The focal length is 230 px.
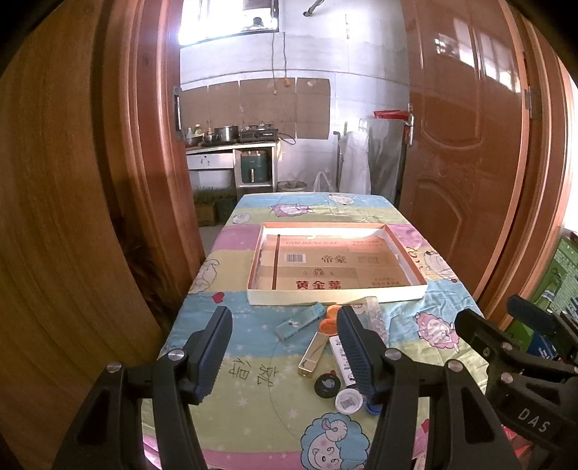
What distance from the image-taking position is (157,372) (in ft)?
0.187

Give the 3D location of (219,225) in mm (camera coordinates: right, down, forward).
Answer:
(-654, -93, 2058)

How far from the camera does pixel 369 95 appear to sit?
1883 millimetres

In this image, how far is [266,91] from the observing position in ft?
6.215

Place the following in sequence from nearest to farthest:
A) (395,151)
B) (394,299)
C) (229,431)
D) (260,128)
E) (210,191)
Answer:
(229,431)
(394,299)
(395,151)
(260,128)
(210,191)

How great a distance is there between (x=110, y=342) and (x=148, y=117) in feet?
0.981

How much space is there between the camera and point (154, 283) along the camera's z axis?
0.287 m

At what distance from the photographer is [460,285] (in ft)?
1.161

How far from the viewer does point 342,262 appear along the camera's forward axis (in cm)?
42.2

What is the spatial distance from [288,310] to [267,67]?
2.313 m

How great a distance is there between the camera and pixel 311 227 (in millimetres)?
520

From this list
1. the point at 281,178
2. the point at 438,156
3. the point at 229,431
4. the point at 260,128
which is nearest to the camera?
the point at 229,431

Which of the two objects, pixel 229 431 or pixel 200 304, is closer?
pixel 229 431

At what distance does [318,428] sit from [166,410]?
0.683 ft

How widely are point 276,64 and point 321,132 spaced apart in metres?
0.868

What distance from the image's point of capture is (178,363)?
0.211ft

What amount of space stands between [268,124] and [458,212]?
5.217 ft

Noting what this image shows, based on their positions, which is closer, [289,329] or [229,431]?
[229,431]

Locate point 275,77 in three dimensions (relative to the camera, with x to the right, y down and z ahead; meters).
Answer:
(-0.124, -1.574, 1.825)

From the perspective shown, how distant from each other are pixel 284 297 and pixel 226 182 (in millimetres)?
1916

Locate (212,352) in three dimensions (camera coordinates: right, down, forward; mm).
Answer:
(-31, 47, 78)

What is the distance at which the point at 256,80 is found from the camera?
72.33 inches

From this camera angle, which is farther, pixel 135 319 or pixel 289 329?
pixel 289 329
